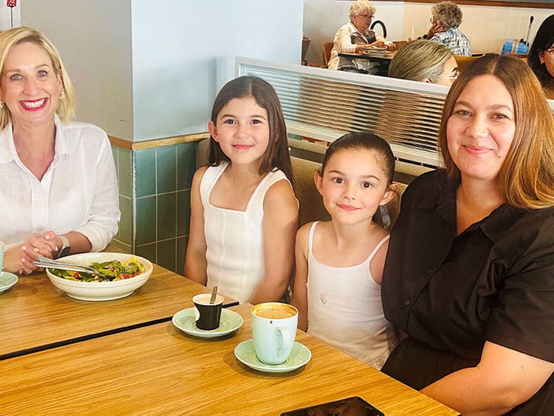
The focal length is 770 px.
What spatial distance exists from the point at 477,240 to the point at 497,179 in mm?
148

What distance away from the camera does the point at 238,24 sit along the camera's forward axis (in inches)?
125

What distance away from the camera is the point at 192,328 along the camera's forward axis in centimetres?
164

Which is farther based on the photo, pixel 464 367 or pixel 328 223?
pixel 328 223

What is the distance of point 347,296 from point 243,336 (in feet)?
1.73

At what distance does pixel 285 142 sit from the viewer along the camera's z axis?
2.42m

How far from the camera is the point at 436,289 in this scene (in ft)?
6.09

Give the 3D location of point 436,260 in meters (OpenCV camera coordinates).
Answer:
(0.39, 0.13, 1.88)

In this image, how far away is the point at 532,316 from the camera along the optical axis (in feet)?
5.37

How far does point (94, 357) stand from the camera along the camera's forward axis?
1.53 metres

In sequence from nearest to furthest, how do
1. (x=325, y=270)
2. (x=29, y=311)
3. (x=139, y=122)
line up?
1. (x=29, y=311)
2. (x=325, y=270)
3. (x=139, y=122)

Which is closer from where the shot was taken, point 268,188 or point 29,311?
point 29,311

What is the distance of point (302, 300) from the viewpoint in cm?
223

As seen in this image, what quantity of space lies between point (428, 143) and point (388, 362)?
88 centimetres

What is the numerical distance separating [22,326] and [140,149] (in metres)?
1.37

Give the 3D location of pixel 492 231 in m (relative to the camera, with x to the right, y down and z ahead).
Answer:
(0.49, 0.05, 1.77)

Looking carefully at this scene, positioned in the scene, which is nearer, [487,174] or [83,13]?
[487,174]

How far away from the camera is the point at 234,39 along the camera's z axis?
3.17 m

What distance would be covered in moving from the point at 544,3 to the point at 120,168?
749 cm

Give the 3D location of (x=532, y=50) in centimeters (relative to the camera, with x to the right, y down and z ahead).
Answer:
(128, -79, 393)

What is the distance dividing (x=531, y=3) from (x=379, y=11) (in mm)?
2190

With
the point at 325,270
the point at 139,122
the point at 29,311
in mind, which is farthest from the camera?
the point at 139,122

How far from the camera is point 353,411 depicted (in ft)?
4.32
